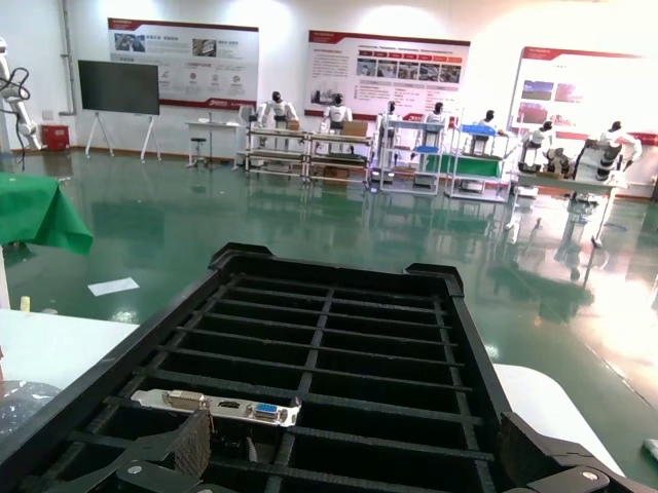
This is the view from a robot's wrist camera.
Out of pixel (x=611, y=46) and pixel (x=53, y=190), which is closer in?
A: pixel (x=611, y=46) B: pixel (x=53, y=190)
B

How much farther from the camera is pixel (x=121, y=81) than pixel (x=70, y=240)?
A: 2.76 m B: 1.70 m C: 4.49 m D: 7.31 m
C

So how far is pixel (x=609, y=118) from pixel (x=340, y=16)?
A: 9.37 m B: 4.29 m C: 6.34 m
B

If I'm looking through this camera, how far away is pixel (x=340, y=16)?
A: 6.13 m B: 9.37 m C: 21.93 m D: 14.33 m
A

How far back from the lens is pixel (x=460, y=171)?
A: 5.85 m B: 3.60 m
A

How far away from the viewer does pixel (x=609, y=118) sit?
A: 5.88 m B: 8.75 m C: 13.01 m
A

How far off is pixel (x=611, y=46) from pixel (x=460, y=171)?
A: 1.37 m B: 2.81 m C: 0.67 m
B

